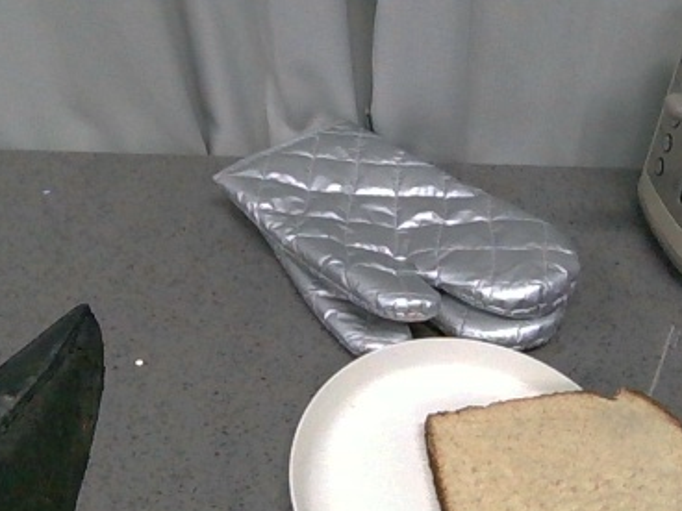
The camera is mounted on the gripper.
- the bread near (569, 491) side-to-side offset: Right: 111 mm.
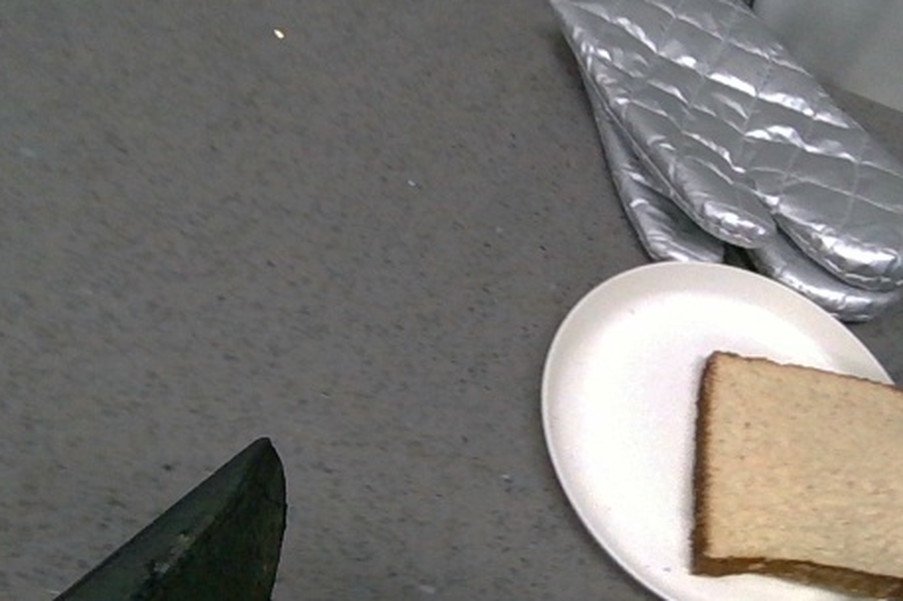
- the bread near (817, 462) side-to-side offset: Right: 120 mm.
